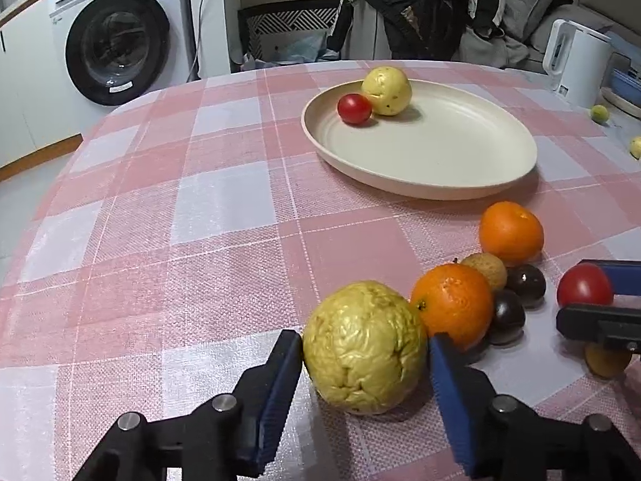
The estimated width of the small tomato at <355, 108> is 3.0 cm.
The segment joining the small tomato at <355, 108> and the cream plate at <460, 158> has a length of 10.0 cm.
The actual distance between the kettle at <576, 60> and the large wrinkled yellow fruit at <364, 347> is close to 92.3 cm.
